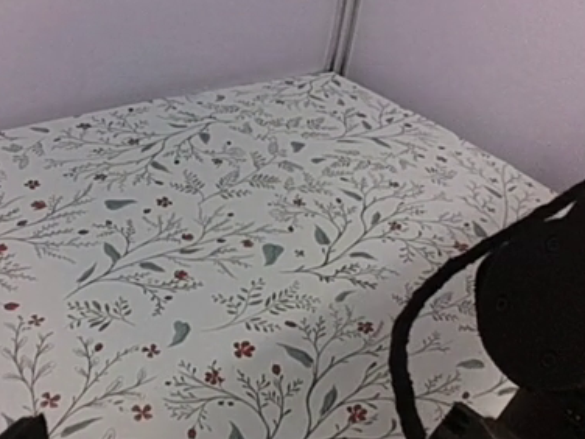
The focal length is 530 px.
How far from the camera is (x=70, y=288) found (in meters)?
0.40

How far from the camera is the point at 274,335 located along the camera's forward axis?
405mm

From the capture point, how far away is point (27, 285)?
39.2 centimetres

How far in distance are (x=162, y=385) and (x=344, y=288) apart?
18.6 centimetres

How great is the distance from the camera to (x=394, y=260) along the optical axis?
511 millimetres

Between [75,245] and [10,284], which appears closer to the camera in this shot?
[10,284]

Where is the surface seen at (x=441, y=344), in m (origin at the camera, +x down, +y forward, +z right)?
(0.105, 0.425, 0.124)

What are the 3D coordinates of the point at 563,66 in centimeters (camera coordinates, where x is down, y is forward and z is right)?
(-21.9, 69.7, 40.6)

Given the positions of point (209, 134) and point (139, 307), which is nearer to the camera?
point (139, 307)

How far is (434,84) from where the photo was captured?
0.87m

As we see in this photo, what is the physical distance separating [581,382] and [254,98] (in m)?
0.70

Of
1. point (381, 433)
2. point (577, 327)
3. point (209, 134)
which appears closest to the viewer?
point (577, 327)

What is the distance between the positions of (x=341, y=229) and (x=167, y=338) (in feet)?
0.74

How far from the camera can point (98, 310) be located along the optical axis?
0.39m

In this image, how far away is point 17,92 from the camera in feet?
1.93

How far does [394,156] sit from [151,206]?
0.34 meters

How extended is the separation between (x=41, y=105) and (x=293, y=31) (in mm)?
451

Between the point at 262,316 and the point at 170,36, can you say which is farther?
the point at 170,36

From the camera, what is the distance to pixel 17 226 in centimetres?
44.6

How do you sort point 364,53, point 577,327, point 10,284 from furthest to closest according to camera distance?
point 364,53 > point 10,284 > point 577,327

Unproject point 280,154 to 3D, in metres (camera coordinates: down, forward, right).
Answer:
(-0.079, 0.650, -0.014)

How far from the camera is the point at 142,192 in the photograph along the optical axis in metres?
0.53

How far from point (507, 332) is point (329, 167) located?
0.48 metres
